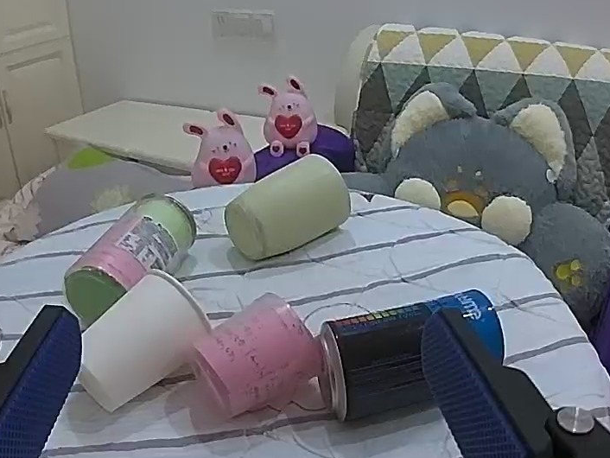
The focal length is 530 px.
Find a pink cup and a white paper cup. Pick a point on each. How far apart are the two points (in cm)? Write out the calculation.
Pink cup: pixel (256, 354), depth ≈ 30.6 cm
White paper cup: pixel (140, 339), depth ≈ 32.7 cm
Difference in the image plane ≈ 7.4 cm
Depth difference = 32.7 − 30.6 = 2.1 cm
Distance = √(difference in the image plane² + depth difference²) = √(7.4² + 2.1²) = 7.7 cm
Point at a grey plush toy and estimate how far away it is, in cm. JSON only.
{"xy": [505, 171], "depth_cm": 88.0}
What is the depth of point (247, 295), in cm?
44.2
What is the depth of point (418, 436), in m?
0.284
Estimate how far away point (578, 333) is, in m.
0.345
